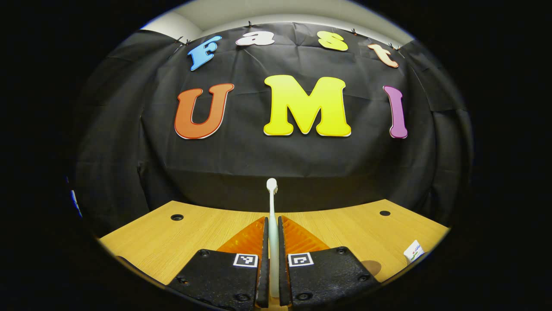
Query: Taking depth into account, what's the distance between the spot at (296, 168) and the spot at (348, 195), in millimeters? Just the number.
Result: 275
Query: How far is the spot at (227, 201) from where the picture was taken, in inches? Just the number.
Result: 20.7
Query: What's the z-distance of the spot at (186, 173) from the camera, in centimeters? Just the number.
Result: 50.8
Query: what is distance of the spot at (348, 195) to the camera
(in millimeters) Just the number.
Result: 518
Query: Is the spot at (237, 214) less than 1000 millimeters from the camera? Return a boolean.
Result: True
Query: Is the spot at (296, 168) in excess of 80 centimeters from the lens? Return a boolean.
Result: False
